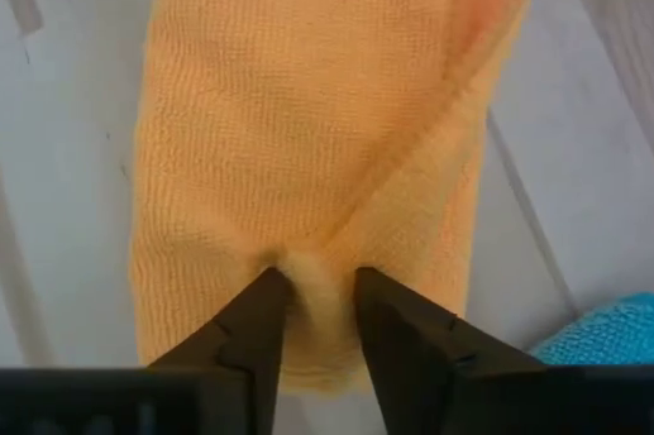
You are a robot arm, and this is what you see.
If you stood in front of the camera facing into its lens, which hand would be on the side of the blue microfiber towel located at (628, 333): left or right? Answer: left
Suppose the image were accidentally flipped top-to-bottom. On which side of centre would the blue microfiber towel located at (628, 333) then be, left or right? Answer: right
